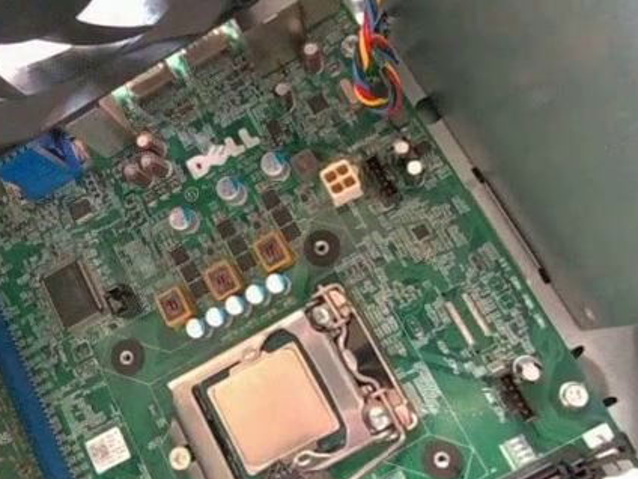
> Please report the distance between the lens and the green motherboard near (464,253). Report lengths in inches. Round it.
8 inches.
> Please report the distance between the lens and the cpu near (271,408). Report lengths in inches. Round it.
7 inches.
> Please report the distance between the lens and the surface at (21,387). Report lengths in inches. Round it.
8 inches.
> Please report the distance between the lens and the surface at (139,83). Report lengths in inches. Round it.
8 inches.
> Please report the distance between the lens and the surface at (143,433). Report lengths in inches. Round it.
8 inches.
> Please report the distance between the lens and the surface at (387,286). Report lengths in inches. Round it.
8 inches.
